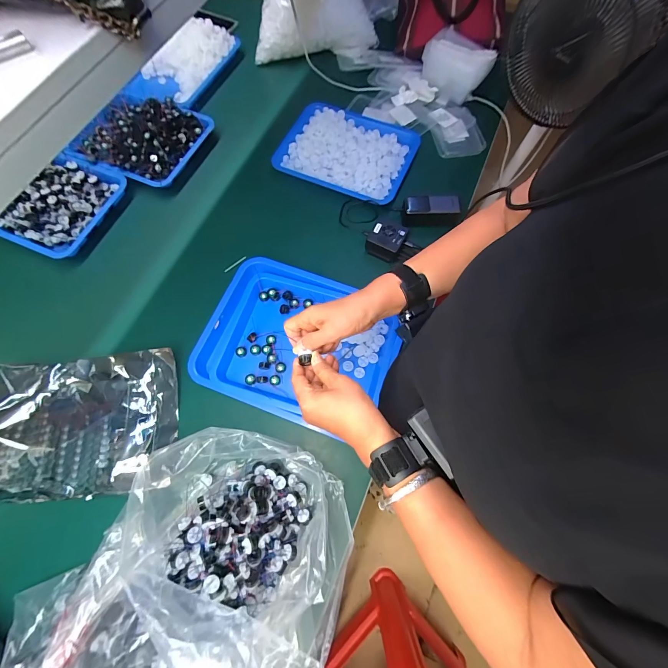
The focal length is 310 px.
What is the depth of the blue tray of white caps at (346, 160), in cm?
79.0
